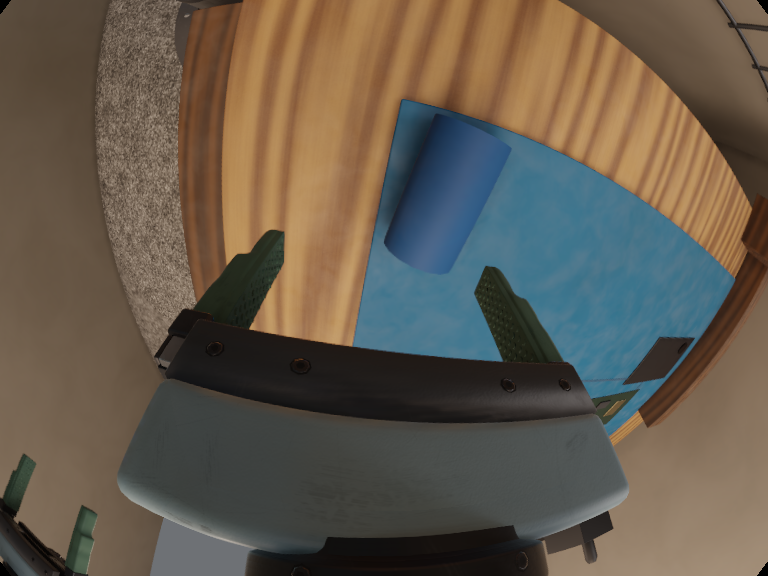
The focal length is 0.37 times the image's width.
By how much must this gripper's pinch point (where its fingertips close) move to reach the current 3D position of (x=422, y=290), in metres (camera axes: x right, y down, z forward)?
(0.051, 0.017, 0.227)

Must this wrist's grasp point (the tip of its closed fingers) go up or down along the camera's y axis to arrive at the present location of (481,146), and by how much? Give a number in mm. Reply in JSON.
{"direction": "up", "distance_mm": 102}

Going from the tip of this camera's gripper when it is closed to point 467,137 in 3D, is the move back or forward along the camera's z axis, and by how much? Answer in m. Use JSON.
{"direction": "forward", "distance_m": 0.050}

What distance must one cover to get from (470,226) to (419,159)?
79mm

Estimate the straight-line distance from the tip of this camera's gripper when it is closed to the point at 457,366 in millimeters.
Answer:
93

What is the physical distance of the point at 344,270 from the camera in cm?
37.0

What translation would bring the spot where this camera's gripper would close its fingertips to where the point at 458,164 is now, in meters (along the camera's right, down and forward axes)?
(0.061, -0.089, 0.062)

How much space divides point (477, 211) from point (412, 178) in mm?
67

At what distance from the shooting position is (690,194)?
0.910 ft

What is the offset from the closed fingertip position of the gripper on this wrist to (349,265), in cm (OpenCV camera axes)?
(-4.6, -1.6, 21.4)

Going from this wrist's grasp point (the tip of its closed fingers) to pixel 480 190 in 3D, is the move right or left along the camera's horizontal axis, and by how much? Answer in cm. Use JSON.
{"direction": "right", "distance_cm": 8.3}

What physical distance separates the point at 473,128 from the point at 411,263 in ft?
0.444

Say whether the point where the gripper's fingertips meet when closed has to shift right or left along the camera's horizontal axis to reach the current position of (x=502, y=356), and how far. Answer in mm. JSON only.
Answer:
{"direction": "right", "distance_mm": 53}

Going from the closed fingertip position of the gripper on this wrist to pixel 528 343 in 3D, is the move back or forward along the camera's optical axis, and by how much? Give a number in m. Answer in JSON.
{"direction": "back", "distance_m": 0.050}

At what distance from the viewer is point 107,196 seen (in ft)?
3.010

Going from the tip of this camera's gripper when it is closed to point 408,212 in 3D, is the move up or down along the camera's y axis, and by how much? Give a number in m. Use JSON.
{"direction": "up", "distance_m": 0.056}

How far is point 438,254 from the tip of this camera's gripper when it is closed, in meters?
0.120

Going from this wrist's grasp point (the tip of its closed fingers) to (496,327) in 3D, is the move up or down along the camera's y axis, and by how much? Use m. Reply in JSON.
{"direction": "down", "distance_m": 0.033}

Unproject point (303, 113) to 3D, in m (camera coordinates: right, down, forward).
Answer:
(-0.087, -0.188, 0.258)

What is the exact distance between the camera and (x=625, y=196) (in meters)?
0.291
